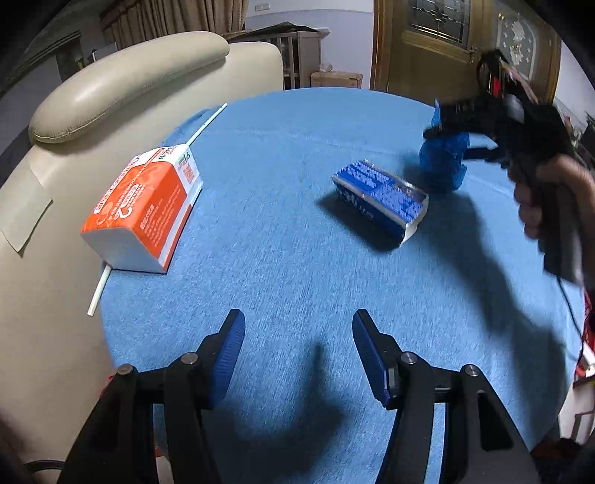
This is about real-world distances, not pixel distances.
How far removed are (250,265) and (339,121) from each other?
0.341 meters

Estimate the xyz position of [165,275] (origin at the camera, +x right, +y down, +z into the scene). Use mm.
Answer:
(-129, 19, 196)

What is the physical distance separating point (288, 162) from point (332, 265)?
0.554 feet

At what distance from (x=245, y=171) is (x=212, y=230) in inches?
4.20

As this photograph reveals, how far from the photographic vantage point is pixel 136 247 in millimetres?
160

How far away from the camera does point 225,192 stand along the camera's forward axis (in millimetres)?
261

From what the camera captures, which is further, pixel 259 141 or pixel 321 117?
pixel 321 117

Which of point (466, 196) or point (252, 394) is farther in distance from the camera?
point (466, 196)

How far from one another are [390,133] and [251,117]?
0.280 metres

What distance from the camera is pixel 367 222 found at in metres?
0.223

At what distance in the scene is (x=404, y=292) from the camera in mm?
178

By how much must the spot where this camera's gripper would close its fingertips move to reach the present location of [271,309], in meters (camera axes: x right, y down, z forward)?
(-0.020, 0.007, 0.045)

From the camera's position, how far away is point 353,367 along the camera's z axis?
14.6 centimetres

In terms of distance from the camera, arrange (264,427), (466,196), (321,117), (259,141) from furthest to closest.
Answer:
(321,117)
(259,141)
(466,196)
(264,427)

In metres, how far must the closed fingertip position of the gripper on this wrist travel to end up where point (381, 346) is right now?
0.058

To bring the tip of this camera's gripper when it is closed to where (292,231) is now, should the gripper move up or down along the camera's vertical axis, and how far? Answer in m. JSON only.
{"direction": "up", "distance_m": 0.058}

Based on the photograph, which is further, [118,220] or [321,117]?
[321,117]

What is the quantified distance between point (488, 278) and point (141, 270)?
0.363m

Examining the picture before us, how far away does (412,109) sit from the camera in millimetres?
452

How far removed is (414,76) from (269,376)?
2753mm

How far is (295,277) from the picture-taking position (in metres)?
0.192

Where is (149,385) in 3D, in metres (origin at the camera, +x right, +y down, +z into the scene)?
(-0.055, 0.048, 0.062)

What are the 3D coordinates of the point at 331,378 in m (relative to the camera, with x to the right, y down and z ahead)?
(0.024, 0.086, 0.143)

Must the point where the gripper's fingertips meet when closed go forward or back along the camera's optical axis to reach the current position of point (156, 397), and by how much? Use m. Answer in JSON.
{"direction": "back", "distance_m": 0.070}

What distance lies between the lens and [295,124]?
37.0cm

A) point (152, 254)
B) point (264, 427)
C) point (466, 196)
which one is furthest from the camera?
point (466, 196)

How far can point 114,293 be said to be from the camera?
7.24 inches
